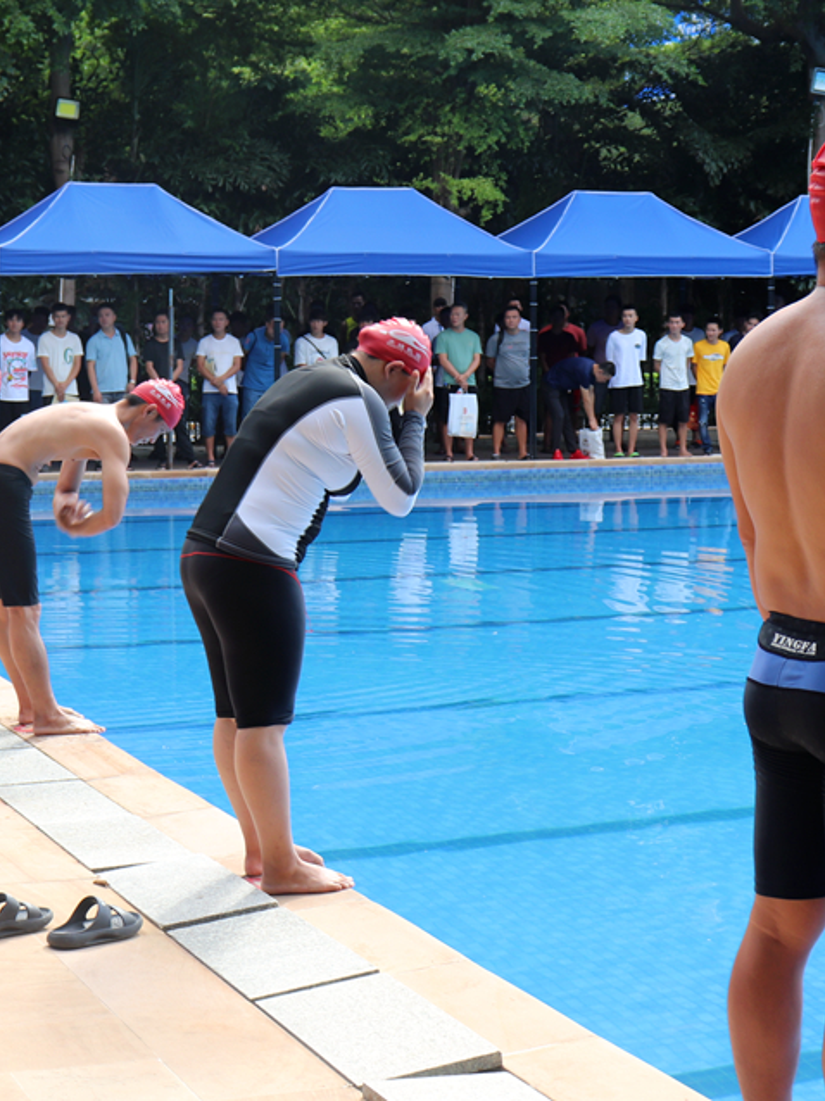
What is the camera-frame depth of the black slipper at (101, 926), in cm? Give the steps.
Opposite edges: (47, 936), (142, 917)
Physical span across the line of sight ≈ 23.0 cm
Apparent span = √((142 - 47)² + (936 - 917)²) = 97 px
Focal length ≈ 1580 px
Depth = focal length · physical span / apparent span = 1580 · 23.0 / 97 = 374.6 cm
